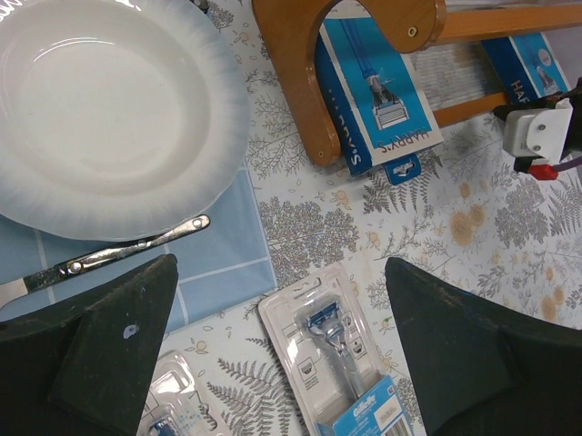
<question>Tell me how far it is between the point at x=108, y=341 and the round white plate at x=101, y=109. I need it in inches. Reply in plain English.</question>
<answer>Going straight from the point at x=108, y=341 to the round white plate at x=101, y=109 covers 9.1 inches.</answer>
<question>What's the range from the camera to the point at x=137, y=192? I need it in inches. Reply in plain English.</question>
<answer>From the look of it, the point at x=137, y=192 is 10.0 inches from the camera.</answer>
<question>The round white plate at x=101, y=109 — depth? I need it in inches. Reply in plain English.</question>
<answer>From the lens, the round white plate at x=101, y=109 is about 10.6 inches away.</answer>
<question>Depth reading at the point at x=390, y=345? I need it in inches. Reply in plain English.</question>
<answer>The distance from the camera to the point at x=390, y=345 is 15.0 inches.</answer>
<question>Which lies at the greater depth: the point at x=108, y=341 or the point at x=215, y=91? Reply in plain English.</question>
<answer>Between the point at x=108, y=341 and the point at x=215, y=91, the one lying at greater depth is the point at x=215, y=91.</answer>
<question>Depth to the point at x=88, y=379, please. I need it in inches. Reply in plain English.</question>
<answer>The distance between the lens and the point at x=88, y=379 is 3.3 inches.</answer>
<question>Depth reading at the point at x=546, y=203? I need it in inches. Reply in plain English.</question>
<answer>Seen from the camera, the point at x=546, y=203 lies at a depth of 22.8 inches.</answer>
